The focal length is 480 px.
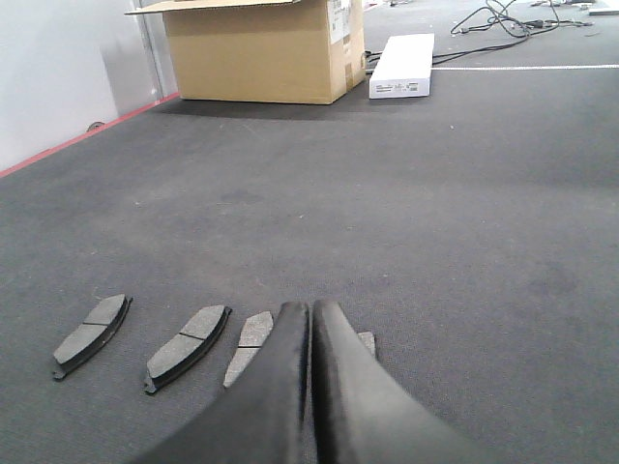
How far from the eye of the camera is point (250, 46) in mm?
1152

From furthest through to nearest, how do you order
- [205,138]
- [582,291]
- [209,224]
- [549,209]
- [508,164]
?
[205,138] → [508,164] → [209,224] → [549,209] → [582,291]

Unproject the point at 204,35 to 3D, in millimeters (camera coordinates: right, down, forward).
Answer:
(-257, -447, 1191)

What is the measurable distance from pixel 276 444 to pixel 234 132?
995 mm

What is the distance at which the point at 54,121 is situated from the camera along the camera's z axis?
3.596 feet

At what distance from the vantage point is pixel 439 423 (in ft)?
0.235

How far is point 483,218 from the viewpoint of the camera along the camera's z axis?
0.610 metres

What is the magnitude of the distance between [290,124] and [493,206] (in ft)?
1.721

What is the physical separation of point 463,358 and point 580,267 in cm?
18.9

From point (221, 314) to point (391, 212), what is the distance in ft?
0.922

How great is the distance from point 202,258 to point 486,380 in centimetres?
35.3

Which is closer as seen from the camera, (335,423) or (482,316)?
(335,423)

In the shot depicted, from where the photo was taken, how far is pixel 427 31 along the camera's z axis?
6.341 ft

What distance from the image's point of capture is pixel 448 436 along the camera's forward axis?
0.223ft

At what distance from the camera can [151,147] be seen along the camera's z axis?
3.283ft

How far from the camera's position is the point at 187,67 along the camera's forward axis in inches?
49.57

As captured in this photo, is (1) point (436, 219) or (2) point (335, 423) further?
(1) point (436, 219)

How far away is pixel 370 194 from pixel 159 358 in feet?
1.255

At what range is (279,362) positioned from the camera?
0.091 meters

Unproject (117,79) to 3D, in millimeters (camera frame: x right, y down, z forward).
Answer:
(-498, -357, 1261)

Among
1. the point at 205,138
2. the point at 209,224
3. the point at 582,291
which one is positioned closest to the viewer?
the point at 582,291

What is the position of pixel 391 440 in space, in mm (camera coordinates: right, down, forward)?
(11, 31, 67)
